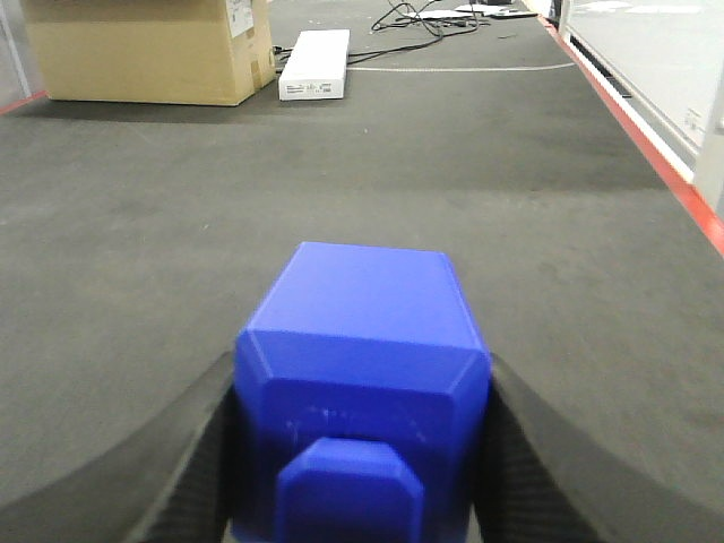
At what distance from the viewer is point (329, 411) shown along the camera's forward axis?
0.094 m

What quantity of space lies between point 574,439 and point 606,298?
517mm

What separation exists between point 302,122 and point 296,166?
9.00 inches

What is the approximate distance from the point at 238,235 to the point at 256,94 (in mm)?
679

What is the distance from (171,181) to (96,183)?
0.114m

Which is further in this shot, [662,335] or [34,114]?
[34,114]

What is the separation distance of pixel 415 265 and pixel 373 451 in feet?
0.211

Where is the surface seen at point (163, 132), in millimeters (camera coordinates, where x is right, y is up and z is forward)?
(-379, 228, 1070)

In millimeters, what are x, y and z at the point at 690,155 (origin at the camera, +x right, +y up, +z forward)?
(482, 144, 836)

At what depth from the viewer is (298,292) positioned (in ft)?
0.409

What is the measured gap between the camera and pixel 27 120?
116.8cm

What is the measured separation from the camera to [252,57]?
125.4 centimetres

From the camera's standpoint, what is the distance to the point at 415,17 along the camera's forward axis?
84.76 inches

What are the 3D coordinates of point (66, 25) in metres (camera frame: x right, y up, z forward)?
(-0.617, 0.473, 1.175)

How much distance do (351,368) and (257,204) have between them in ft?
2.313

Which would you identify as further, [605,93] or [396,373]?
[605,93]

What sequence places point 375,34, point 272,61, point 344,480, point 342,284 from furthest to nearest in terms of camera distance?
point 375,34, point 272,61, point 342,284, point 344,480

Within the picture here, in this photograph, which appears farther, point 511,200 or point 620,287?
point 511,200

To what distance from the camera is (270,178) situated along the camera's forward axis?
0.862 m

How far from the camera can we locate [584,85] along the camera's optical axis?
4.068ft

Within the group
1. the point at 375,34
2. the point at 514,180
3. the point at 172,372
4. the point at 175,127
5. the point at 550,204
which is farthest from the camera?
the point at 375,34

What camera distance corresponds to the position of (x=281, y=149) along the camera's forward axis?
969 millimetres

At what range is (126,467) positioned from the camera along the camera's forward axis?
78 mm
